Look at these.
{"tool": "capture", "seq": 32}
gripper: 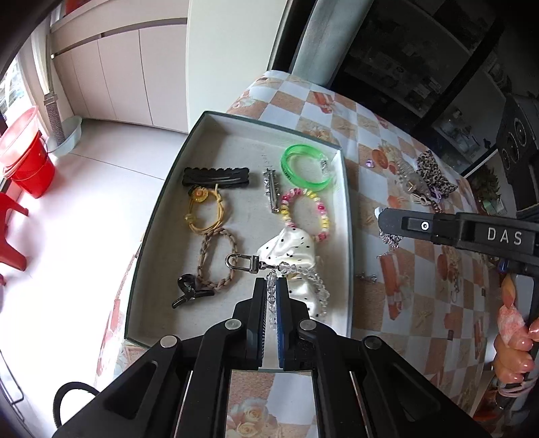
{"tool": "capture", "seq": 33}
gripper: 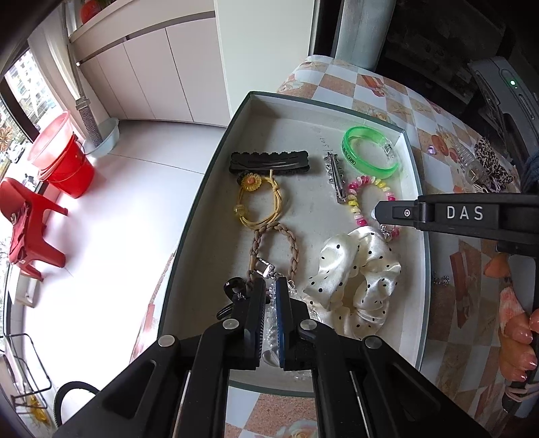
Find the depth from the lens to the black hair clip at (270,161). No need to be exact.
Maybe 20 cm.

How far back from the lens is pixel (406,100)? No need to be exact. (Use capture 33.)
About 30 cm from the camera.

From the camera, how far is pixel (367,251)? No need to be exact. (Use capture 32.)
Pixel (367,251) sits about 26 cm away.

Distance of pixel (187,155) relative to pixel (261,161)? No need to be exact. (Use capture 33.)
Somewhere around 88 cm.

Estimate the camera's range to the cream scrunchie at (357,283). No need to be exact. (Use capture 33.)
Approximately 13 cm.

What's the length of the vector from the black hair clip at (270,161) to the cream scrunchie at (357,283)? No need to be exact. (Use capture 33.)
Straight line: 14 cm.

